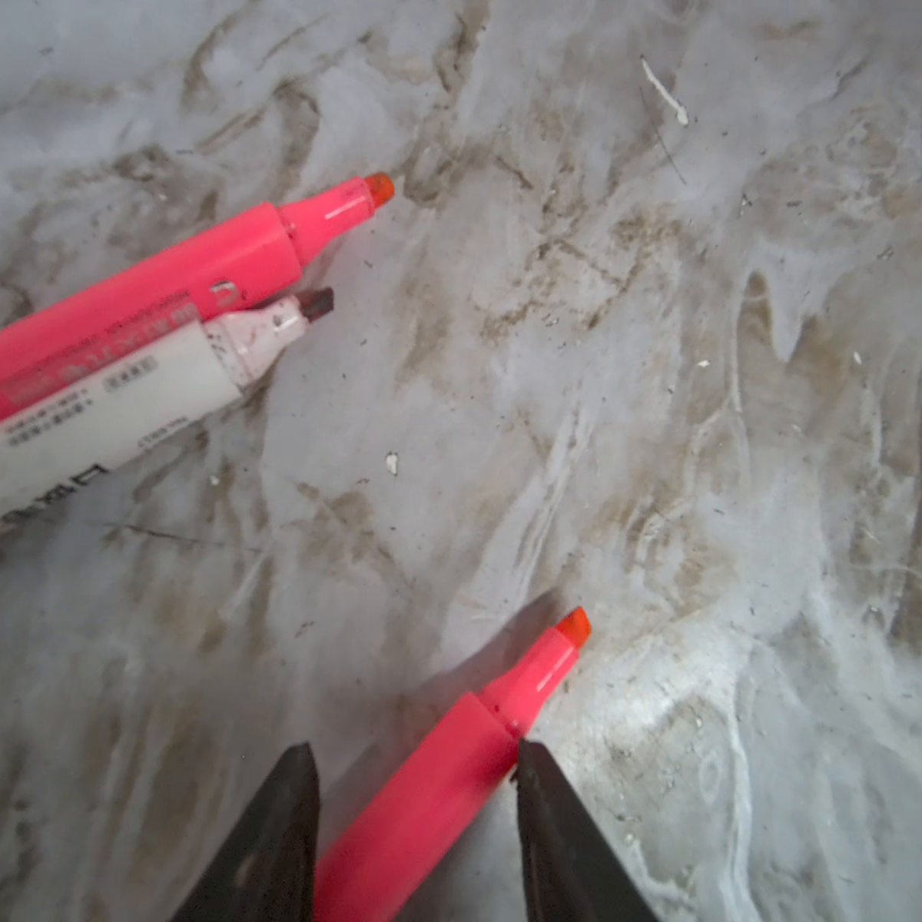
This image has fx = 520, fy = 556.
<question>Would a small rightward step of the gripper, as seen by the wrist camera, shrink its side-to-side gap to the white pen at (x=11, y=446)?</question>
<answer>no</answer>
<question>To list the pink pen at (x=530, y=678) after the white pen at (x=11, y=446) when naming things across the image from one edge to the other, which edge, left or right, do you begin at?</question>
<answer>left</answer>
